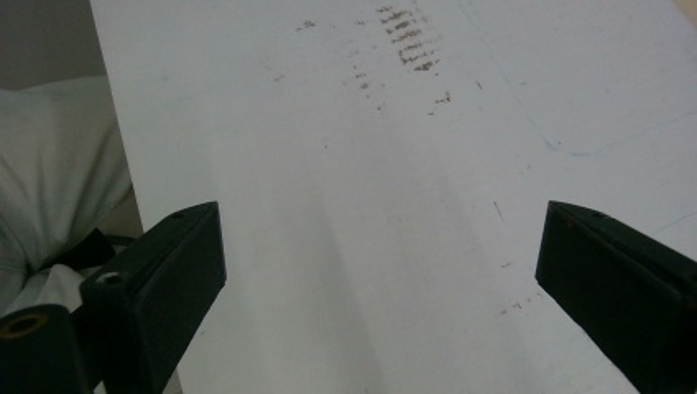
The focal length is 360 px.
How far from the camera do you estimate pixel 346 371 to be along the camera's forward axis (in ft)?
0.729

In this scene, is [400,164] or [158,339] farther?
[400,164]

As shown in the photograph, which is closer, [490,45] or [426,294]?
[426,294]

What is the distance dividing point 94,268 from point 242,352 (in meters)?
0.294

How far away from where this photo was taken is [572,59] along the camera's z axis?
31.1 centimetres

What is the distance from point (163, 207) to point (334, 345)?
0.148 metres

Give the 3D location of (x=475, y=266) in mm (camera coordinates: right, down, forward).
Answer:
(89, 49, 248)

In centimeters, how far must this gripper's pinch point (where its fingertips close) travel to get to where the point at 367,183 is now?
15.0

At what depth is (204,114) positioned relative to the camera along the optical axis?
26.9 centimetres

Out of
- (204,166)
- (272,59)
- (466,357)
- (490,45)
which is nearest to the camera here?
(466,357)

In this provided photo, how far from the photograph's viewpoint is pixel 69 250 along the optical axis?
44.0 cm

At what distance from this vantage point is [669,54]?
12.60 inches

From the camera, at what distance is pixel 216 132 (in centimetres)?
26.5

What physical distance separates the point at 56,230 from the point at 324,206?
352mm

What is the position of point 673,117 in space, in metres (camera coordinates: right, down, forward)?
(0.274, -0.067, 0.299)

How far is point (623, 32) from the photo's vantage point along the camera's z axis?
1.066 feet

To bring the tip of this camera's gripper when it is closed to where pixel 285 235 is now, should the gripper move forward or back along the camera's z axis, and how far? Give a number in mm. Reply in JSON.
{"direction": "forward", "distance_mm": 133}

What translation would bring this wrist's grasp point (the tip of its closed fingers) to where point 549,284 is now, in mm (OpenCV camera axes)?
(44, 17, -20)

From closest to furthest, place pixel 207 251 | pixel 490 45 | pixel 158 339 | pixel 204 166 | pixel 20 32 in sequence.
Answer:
1. pixel 158 339
2. pixel 207 251
3. pixel 204 166
4. pixel 490 45
5. pixel 20 32

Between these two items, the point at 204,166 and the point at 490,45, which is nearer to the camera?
the point at 204,166

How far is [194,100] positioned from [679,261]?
0.285m

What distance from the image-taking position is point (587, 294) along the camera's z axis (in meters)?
0.080

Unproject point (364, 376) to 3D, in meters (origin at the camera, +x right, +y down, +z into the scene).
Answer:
(0.010, 0.113, 0.222)

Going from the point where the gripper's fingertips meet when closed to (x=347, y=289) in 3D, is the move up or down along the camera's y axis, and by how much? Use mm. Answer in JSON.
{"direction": "down", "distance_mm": 56}

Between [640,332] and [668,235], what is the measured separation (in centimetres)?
27.1

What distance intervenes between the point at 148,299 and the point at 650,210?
1.108 feet

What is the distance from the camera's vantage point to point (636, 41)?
1.058ft
